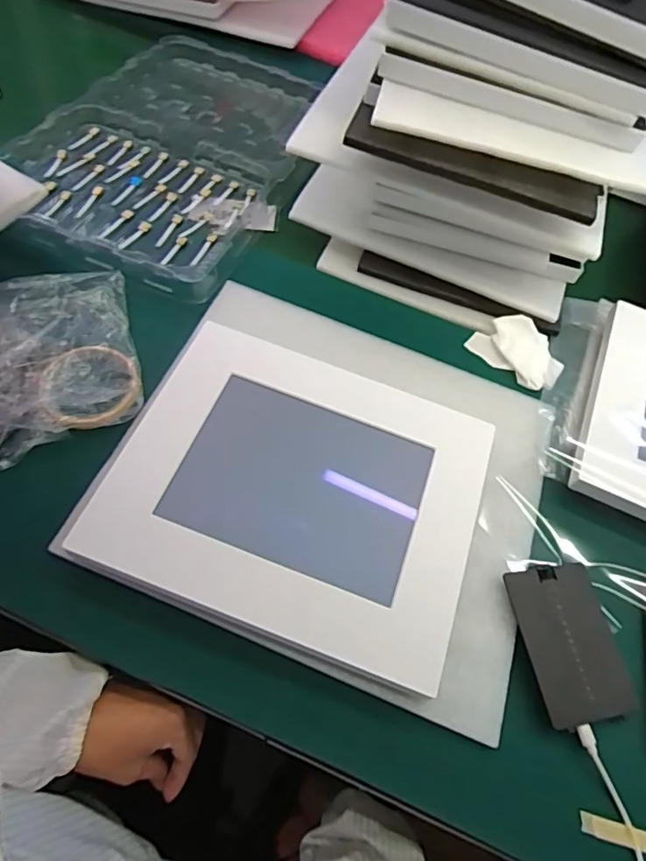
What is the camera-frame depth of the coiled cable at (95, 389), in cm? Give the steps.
Edges: (39, 387), (141, 387)
Physical size across the view: about 9.5 cm
Apparent size = 141 - 39 = 102 px
Focal length: about 540 px
Distance = focal length * physical size / apparent size = 540 * 9.5 / 102 = 50.3 cm
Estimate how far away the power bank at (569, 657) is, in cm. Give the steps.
Edges: (544, 564), (597, 723)
Physical size across the view: about 13.5 cm
Apparent size = sqrt((597 - 544)^2 + (723 - 564)^2) = 168 px
Distance = focal length * physical size / apparent size = 540 * 13.5 / 168 = 43.4 cm
